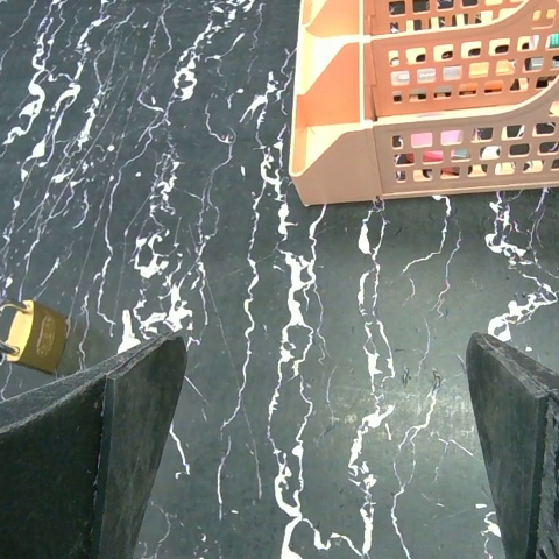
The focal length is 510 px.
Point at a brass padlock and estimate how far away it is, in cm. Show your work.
Position in the image: (30, 348)
Endpoints: (15, 363), (33, 301)
Size in pixels = sqrt((33 - 15)^2 + (363 - 301)^2) = 65 px
True size: about 4.7 cm
Depth = focal length * true size / size in pixels = 510 * 4.7 / 65 = 36.9 cm
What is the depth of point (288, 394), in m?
0.36
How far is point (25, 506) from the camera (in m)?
0.07
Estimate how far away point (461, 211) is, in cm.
40.1
